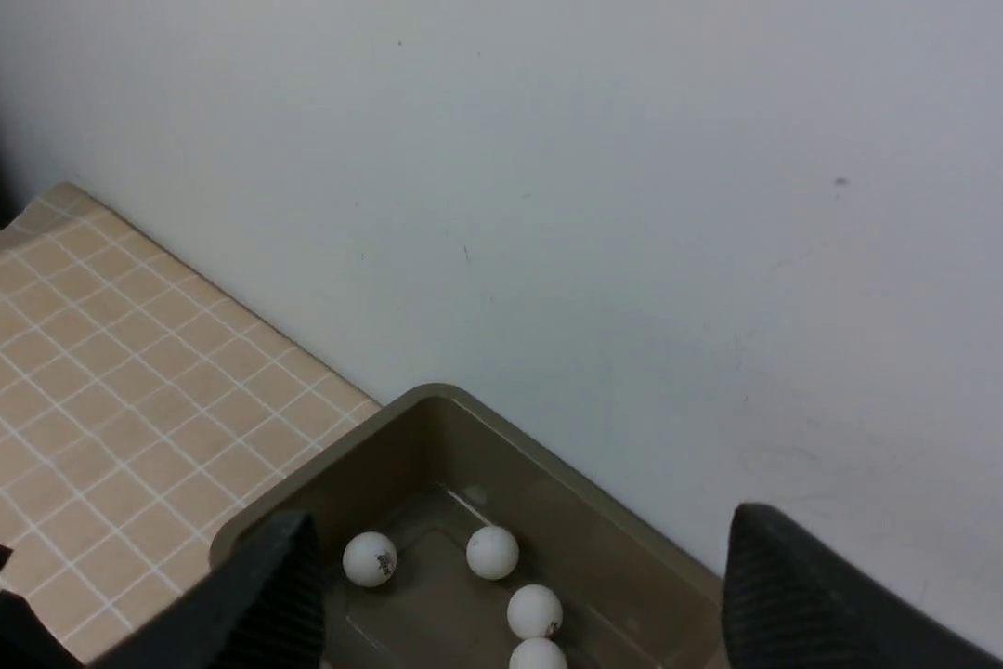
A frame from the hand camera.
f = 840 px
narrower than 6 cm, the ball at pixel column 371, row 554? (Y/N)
Y.
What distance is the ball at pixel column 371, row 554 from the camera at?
0.616 m.
